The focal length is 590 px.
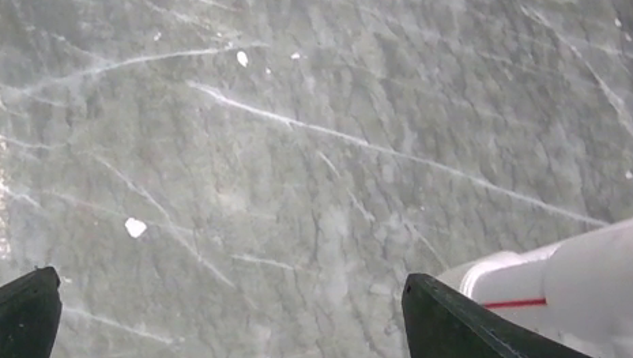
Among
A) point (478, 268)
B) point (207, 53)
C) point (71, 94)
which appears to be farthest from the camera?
point (207, 53)

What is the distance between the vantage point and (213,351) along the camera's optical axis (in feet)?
0.91

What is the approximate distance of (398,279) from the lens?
30.6 cm

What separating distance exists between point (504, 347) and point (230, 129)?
230mm

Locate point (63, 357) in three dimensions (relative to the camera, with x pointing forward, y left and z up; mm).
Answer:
(261, 119, -83)

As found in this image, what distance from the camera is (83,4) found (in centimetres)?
30.7

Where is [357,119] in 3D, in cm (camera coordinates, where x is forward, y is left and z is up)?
(32.4, -2.1, 3.2)

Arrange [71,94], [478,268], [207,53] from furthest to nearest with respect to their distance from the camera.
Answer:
[207,53]
[71,94]
[478,268]

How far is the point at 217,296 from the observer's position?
0.28 meters

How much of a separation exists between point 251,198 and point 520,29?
18.9 cm

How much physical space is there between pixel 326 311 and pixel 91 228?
4.84 inches

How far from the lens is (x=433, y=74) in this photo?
34.1 cm

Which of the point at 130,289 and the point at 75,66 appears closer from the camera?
the point at 130,289

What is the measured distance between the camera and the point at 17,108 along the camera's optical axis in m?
0.28

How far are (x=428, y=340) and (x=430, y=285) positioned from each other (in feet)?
0.04

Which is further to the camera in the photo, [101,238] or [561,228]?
[561,228]

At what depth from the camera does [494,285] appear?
242 mm

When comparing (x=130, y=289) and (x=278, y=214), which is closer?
(x=130, y=289)

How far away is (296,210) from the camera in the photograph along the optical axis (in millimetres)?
304

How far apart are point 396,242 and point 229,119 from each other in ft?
0.35

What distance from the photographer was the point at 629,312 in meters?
0.16

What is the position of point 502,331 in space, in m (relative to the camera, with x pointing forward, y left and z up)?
(0.104, -0.032, -0.026)
